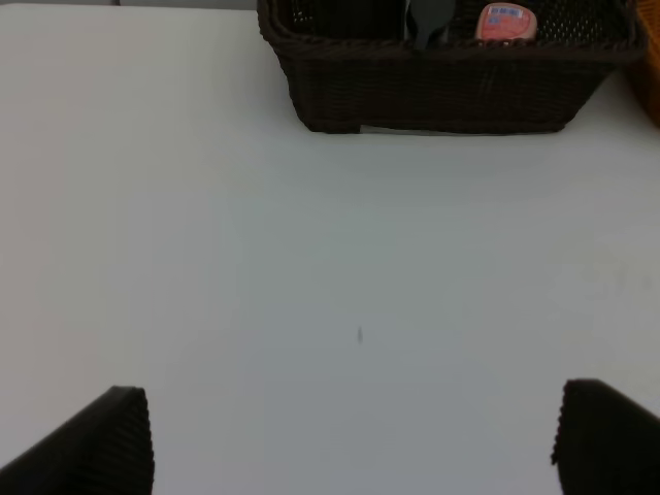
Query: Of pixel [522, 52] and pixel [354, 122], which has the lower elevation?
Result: pixel [354, 122]
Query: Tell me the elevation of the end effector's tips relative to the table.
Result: 23.4 cm
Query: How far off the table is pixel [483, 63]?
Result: 8.4 cm
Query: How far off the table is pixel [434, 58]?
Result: 9.1 cm
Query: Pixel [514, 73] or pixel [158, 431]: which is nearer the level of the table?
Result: pixel [158, 431]
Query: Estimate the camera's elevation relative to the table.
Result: 35.0 cm
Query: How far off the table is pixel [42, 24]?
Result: 0.0 cm
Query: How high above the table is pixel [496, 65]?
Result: 8.1 cm
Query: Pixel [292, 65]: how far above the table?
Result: 7.3 cm
